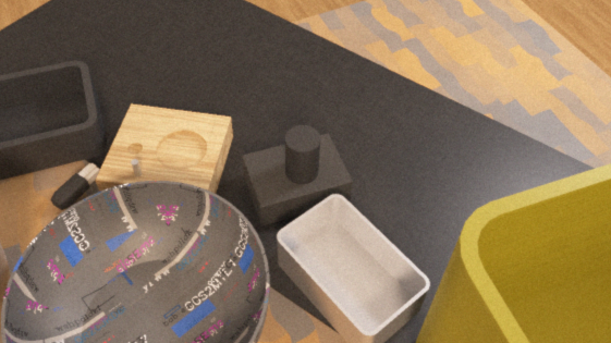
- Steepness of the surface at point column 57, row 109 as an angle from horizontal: 0°
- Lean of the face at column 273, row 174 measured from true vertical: 90°
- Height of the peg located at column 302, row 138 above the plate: 4.1 cm
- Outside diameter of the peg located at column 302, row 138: 2.7 cm
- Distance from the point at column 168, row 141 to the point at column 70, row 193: 8.9 cm
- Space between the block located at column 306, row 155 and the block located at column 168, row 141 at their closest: 1.9 cm
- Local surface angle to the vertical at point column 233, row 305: 55°
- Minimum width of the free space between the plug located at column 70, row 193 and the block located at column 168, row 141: 1.0 cm
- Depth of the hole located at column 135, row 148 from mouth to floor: 0.6 cm
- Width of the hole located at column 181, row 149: 4.3 cm
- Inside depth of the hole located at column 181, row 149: 0.5 cm
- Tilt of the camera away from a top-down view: 37°
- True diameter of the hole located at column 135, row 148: 1.2 cm
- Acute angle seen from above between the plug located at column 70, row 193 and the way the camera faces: 30°
